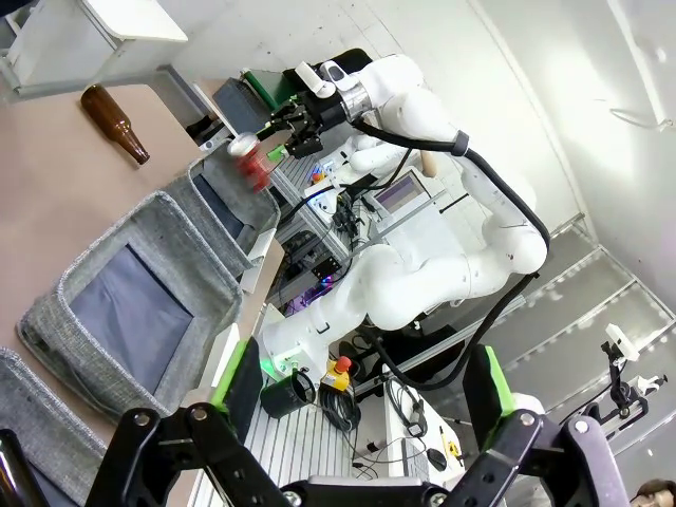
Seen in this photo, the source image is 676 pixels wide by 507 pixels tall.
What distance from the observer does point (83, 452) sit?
26.7 cm

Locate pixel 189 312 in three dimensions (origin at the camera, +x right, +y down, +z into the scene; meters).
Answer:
(-0.213, 0.076, 0.553)

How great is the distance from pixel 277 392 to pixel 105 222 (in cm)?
46.9

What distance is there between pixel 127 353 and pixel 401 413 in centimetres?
77.5

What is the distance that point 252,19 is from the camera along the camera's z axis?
209.5cm

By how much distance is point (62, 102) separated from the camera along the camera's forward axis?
562 mm

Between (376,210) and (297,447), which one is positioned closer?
(297,447)

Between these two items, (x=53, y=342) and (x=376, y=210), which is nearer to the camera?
(x=53, y=342)

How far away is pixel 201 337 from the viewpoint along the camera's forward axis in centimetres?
53.9

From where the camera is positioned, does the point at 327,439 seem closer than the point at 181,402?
No

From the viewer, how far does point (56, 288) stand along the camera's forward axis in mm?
288

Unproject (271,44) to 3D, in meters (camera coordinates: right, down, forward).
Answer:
(-0.371, -1.398, 2.185)

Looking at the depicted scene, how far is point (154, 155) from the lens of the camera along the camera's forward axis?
0.753 m

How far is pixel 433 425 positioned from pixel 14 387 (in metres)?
1.148

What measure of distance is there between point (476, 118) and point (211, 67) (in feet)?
6.018

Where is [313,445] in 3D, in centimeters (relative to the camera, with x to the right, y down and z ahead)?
(-3.8, 42.2, 81.5)

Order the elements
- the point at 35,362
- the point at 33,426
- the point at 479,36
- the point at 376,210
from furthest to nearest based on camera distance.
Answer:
the point at 479,36
the point at 376,210
the point at 35,362
the point at 33,426

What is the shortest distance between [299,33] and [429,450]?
2.368 metres

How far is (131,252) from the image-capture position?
520mm

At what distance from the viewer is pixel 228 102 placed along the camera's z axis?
1.362 metres

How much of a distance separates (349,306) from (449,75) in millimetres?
2124

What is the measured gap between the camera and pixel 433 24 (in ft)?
6.896

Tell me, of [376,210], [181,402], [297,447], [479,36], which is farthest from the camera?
[479,36]
